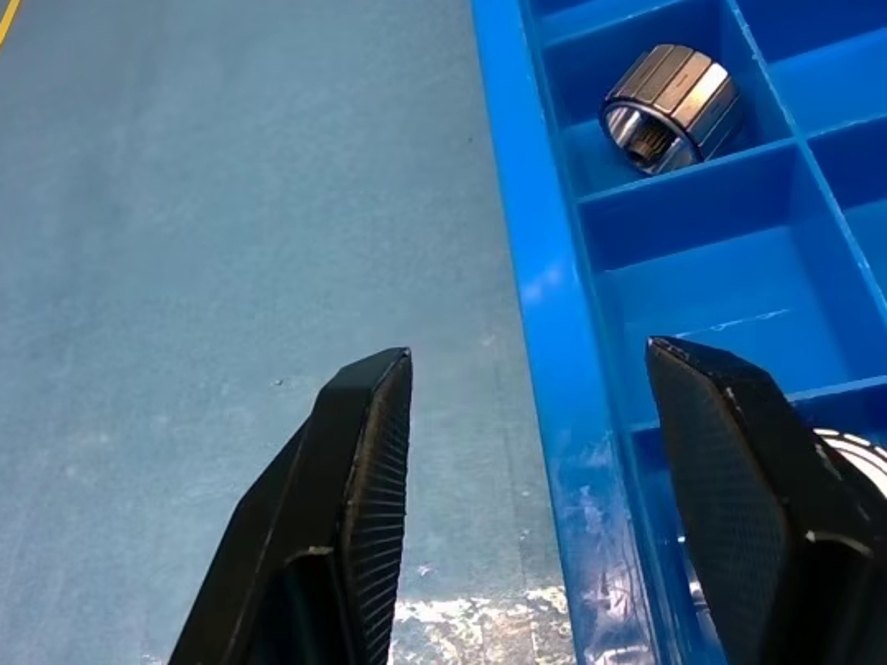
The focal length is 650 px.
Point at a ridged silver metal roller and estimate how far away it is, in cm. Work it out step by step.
Pixel: (672, 112)
Edge pixels: (627, 152), (721, 67)
Size in pixels = sqrt((721 - 627)^2 + (152 - 67)^2) = 127 px
Real size ≈ 3.4 cm
Distance = focal length * real size / size in pixels = 650 * 3.4 / 127 = 17.4 cm
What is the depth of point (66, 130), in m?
0.36
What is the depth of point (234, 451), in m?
0.22
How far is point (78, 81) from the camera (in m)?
0.38
